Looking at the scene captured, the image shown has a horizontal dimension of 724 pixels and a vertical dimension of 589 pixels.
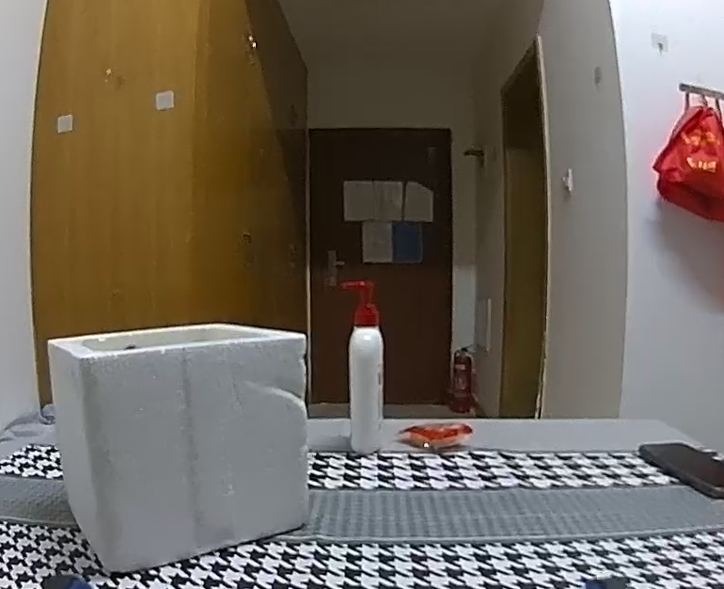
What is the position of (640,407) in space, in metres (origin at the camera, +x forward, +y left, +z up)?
(1.532, -0.823, -0.298)

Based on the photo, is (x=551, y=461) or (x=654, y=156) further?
(x=654, y=156)

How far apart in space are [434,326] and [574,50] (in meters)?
2.586

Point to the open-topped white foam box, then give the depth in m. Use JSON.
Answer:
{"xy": [184, 448], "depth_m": 0.381}

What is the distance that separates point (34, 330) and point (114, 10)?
1.126 meters

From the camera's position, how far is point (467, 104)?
4.136 metres

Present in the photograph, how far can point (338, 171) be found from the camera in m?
4.195

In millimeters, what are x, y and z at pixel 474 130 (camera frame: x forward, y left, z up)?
(4090, -819, 1230)

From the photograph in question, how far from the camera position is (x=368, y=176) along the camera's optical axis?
4186mm

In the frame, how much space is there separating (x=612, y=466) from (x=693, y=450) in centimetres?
12.6

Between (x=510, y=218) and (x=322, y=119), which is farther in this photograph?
(x=322, y=119)

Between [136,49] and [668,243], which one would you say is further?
[136,49]

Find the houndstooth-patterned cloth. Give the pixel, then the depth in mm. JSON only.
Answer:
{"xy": [429, 584], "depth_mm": 355}

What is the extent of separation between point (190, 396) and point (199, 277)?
142.7 cm

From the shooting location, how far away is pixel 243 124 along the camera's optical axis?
90.33 inches

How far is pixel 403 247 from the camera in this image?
13.732ft

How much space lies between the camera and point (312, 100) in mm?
4193

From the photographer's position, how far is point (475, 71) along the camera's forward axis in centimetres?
391.4

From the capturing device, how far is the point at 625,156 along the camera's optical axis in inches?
60.17
